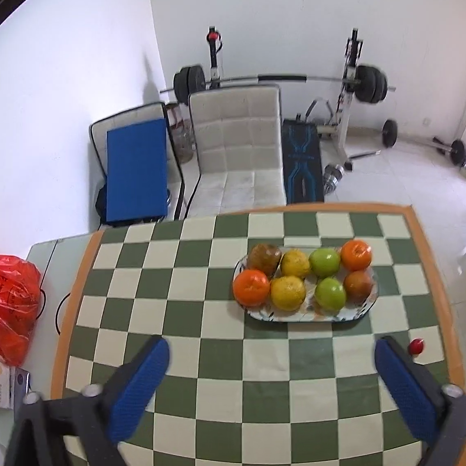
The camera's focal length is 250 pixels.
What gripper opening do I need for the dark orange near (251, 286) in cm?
6.4 centimetres

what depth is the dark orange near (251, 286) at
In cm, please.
42.5 centimetres

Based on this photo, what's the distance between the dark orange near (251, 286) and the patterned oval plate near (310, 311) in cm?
12.2 centimetres

